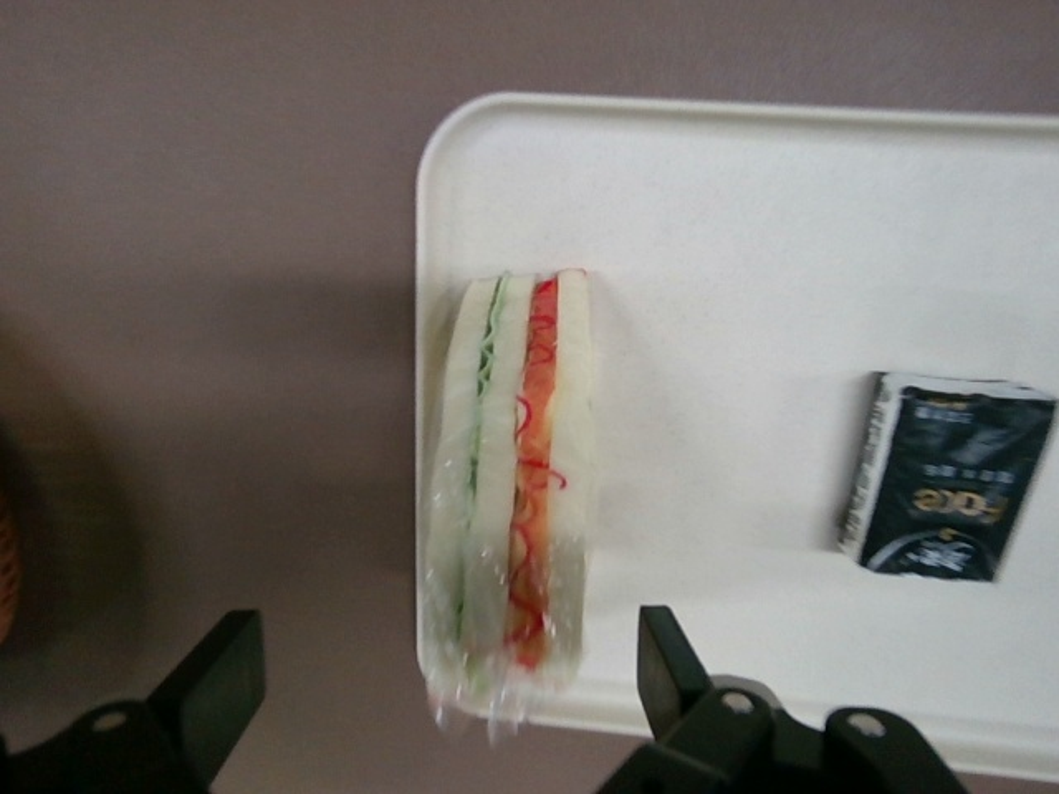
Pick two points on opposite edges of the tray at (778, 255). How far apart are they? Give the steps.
Real size ~ 23.9 cm
Opposite edges: (737, 106), (737, 674)
Apparent size = 674 - 106 = 568 px
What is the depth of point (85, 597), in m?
0.317
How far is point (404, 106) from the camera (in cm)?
23.9
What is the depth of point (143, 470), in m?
0.294
